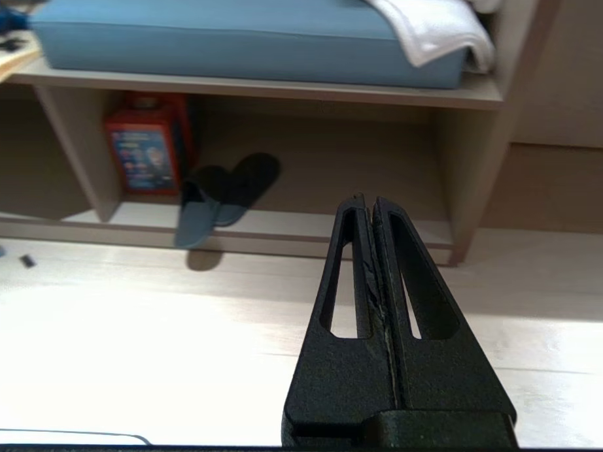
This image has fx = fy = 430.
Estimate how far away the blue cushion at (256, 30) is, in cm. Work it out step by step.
Real span ≈ 59.4 cm
Edge pixels: (32, 19), (396, 37)
Span in the image = √((396 - 32)² + (37 - 19)²) = 364 px
Depth = focal length × real span / span in the image = 430 × 59.4 / 364 = 70.2 cm
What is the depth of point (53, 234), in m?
1.000
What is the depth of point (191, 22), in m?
0.686
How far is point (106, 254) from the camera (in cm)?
100.0
